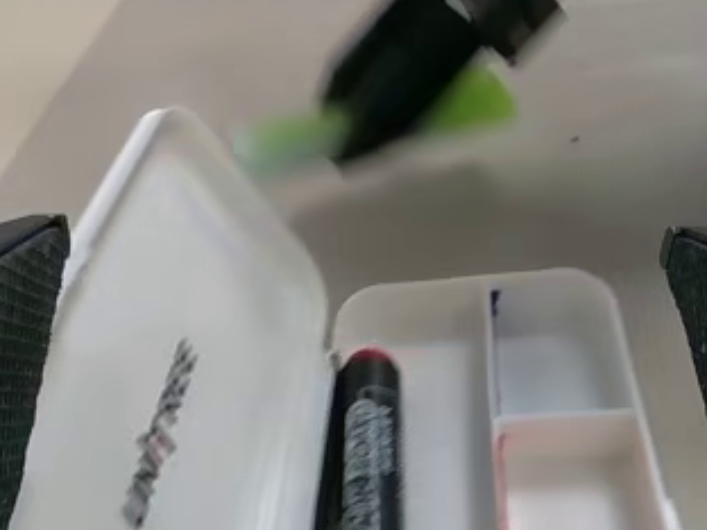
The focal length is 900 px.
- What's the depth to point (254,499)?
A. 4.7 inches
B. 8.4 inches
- B.
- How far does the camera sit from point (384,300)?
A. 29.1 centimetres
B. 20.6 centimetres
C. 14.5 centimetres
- A.
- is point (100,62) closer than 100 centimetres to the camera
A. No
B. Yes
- B.
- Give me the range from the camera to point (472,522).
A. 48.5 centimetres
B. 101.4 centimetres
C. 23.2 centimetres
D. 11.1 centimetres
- C.
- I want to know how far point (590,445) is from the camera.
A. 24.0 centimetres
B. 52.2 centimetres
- A.
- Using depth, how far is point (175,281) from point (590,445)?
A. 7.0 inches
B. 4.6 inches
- B.
